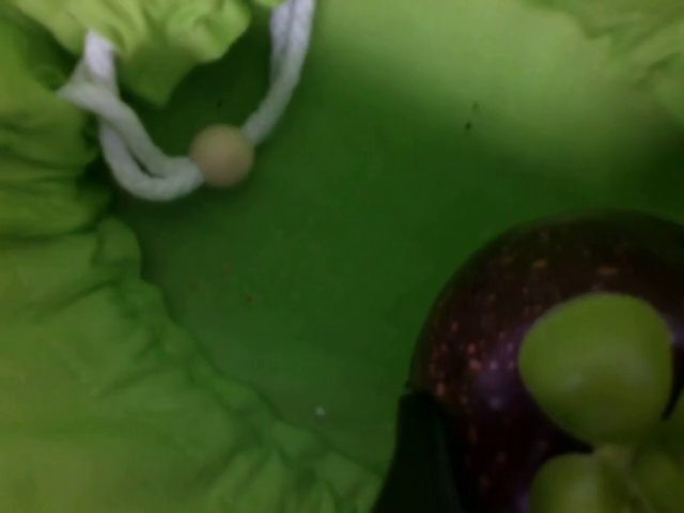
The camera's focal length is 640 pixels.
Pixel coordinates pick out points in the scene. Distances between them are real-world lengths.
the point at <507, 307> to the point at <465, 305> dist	8 millimeters
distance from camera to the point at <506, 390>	96 millimeters
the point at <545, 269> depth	99 millimeters
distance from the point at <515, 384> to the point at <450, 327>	15 millimeters
